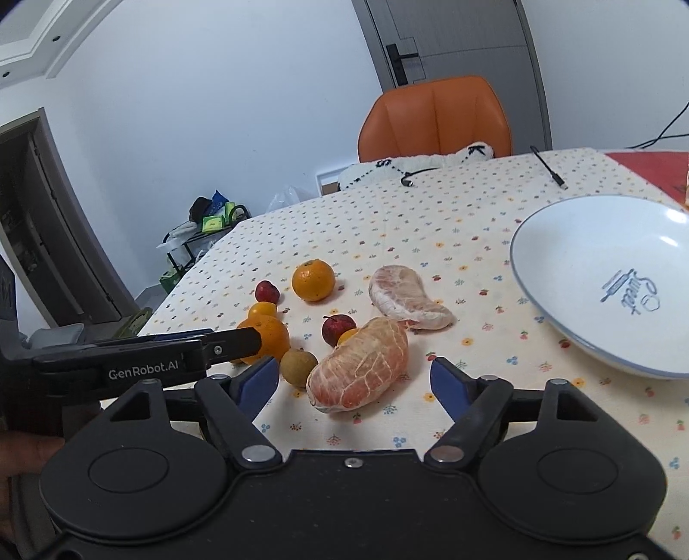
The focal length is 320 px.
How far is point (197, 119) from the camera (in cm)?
162.9
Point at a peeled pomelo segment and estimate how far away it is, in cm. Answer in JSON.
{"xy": [364, 366], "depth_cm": 18.3}
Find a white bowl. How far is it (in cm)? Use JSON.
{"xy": [603, 265], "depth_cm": 20.2}
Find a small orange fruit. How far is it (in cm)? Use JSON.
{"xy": [314, 277], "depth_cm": 28.4}
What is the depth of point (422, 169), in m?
0.84
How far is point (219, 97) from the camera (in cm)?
154.4
